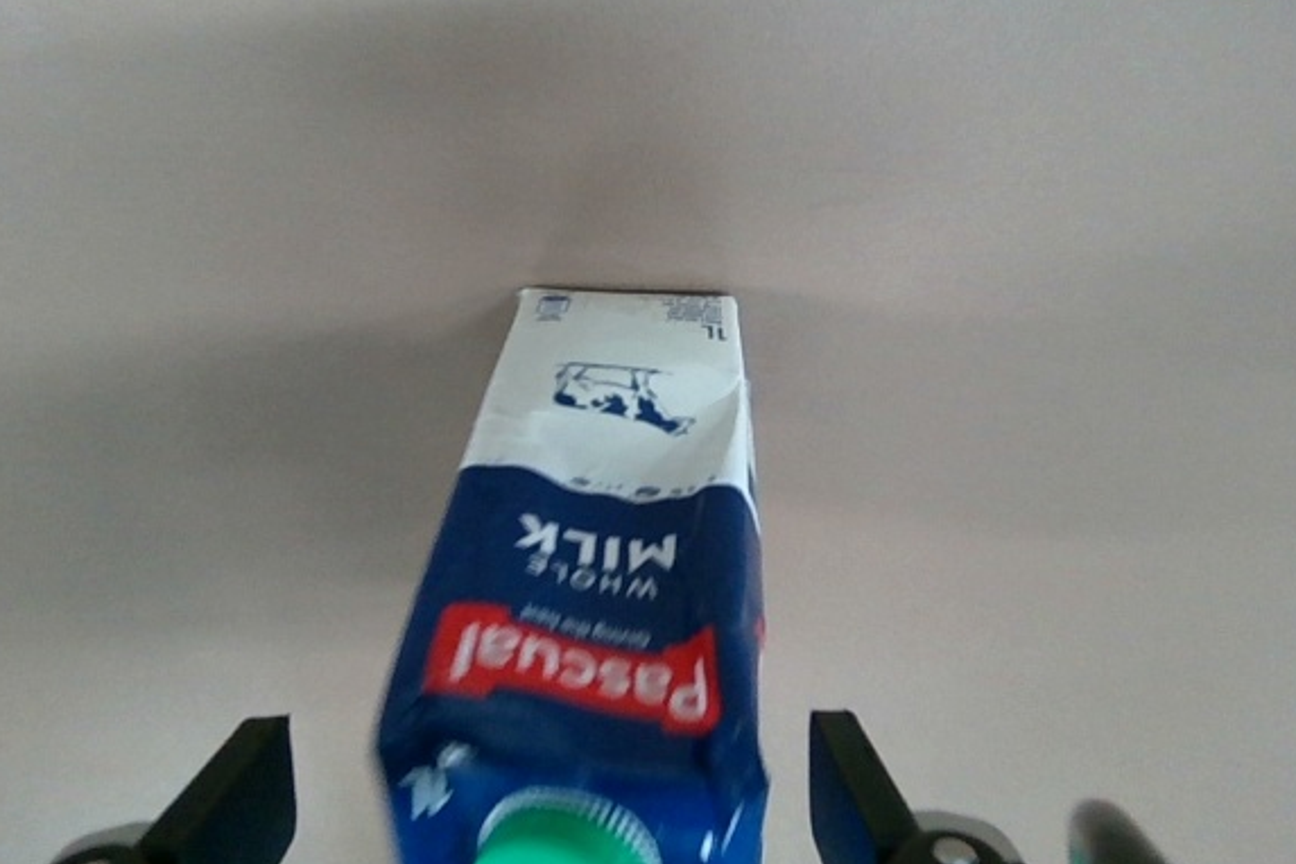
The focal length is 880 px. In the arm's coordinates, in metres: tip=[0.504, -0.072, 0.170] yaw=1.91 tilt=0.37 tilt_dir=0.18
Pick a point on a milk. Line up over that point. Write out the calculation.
Milk: at (605, 611)
Where the gripper would land: (551, 727)
Offset right in the picture ≈ 0.009 m
Offset up in the picture ≈ 0.008 m
Picture right, in the arm's axes = (cos(yaw), sin(yaw)) = (cos(1.91), sin(1.91)) = (-0.333, 0.943)
Picture up, in the arm's axes = (-sin(yaw), cos(yaw)) = (-0.943, -0.333)
Move = offset right * picture right + offset up * picture up = 0.009 * (-0.333, 0.943) + 0.008 * (-0.943, -0.333) = (-0.011, 0.006) m
New position = tip + move = (0.504, -0.072) + (-0.011, 0.006) = (0.493, -0.066) m
Distance to move = sqrt((-0.011)^2 + 0.006^2) = 0.013 m
Already lined up (within 0.02 m)? 0.013 < 0.02, so yes
